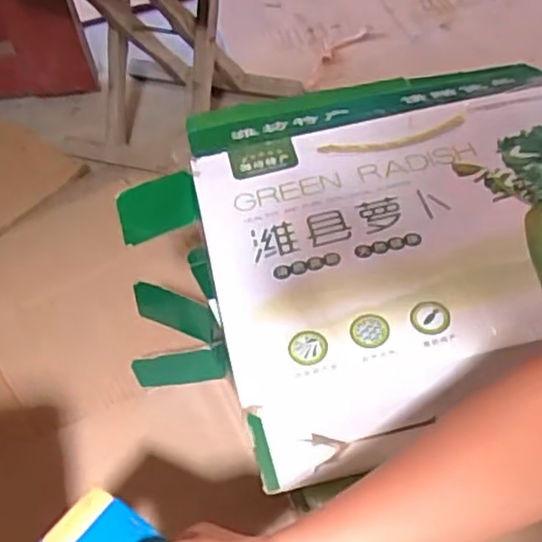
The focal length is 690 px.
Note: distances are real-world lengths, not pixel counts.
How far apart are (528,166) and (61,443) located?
0.556 m

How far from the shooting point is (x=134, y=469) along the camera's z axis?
0.729m

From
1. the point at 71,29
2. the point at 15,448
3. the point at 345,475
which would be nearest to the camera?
the point at 345,475

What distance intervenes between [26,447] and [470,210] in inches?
21.20

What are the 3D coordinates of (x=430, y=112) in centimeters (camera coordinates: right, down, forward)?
(14.2, -13.9, 62.5)

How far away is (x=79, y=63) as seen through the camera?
3.916 feet

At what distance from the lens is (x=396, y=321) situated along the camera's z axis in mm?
476

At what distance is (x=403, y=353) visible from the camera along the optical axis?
18.20 inches

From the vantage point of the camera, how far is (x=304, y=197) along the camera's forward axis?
1.864 ft

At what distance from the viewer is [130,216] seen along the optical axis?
0.625 meters

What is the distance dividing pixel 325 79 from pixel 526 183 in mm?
662

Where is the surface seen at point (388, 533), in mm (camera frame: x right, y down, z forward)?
(65, 144, 366)

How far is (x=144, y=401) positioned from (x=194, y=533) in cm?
35.2

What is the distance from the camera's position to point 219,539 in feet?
1.407

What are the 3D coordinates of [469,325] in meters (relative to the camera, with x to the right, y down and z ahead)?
(0.135, 0.038, 0.464)

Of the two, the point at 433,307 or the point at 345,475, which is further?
the point at 345,475

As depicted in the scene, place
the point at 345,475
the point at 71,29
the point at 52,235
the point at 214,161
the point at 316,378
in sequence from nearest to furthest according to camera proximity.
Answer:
the point at 316,378 → the point at 345,475 → the point at 214,161 → the point at 52,235 → the point at 71,29

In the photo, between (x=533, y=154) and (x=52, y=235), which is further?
(x=52, y=235)

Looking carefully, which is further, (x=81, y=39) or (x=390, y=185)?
(x=81, y=39)

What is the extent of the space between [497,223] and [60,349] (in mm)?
564

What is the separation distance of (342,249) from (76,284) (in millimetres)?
514

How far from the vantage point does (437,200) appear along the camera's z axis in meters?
0.548

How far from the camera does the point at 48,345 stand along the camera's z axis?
87.1 centimetres
